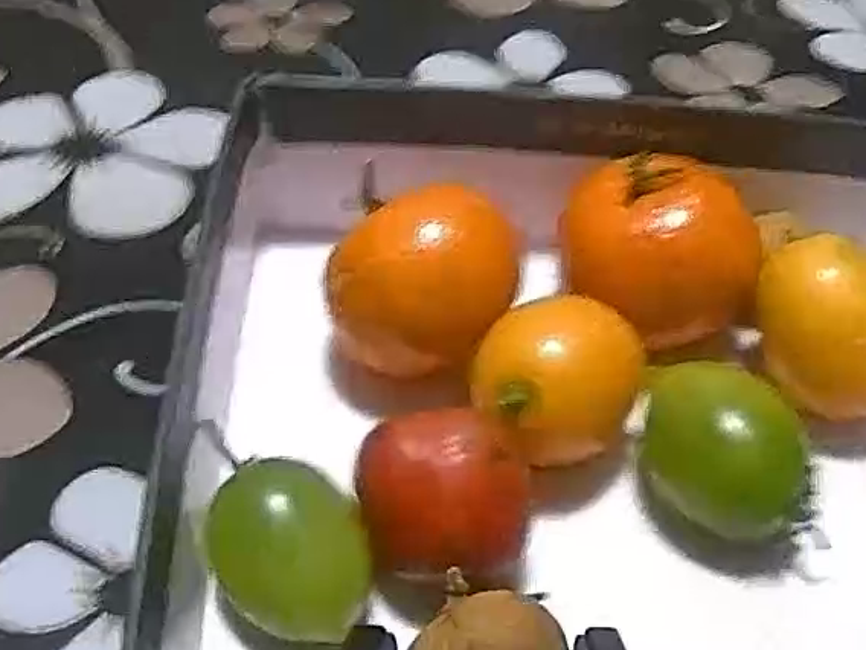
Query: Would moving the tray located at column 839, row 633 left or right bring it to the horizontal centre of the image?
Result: Left
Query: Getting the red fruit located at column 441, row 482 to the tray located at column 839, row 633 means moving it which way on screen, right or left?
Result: Right
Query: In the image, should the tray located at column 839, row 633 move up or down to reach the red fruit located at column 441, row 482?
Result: Up
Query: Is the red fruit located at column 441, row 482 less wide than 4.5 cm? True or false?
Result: True
